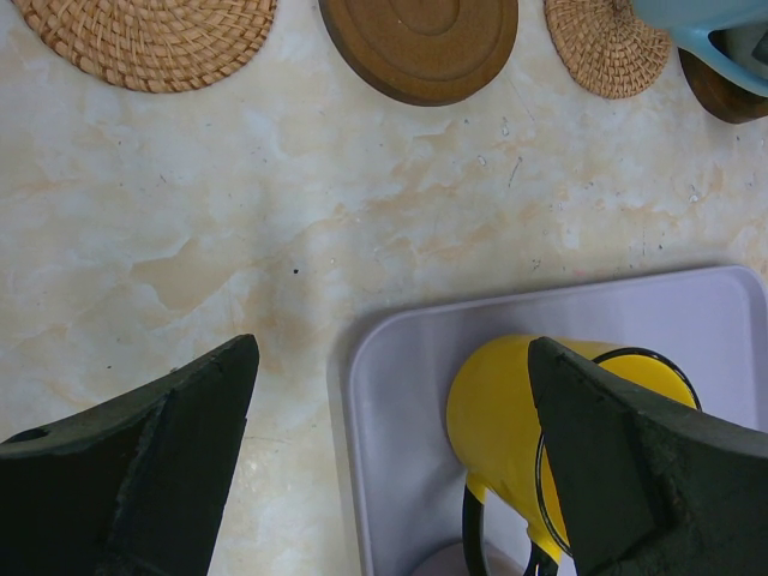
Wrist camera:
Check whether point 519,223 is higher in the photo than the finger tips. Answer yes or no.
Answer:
Yes
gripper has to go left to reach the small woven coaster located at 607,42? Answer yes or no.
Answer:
No
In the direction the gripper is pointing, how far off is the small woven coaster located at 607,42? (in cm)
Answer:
21.8 cm
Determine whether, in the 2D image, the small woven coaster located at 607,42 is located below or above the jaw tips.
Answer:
Above
